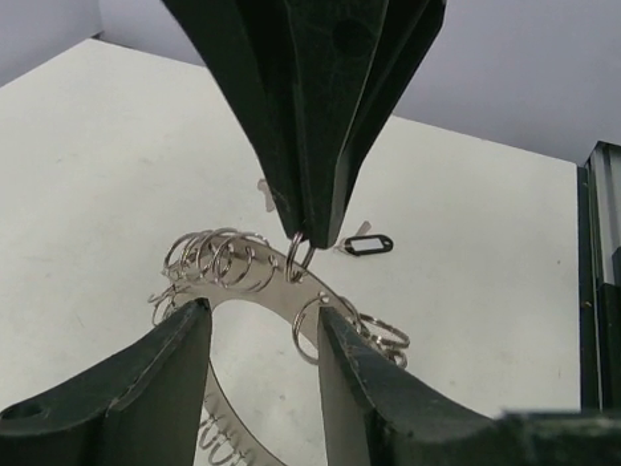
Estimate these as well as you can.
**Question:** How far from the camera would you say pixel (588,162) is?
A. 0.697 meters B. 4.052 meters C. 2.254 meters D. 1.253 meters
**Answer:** A

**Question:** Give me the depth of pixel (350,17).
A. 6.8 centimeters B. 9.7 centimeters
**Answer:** B

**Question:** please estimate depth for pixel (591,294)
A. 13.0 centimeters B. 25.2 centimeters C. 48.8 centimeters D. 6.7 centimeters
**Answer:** C

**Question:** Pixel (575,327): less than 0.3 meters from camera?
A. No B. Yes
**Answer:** A

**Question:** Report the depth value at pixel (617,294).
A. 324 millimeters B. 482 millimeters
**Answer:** B

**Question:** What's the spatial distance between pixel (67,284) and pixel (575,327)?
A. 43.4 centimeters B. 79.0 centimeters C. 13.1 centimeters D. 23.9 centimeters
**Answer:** A

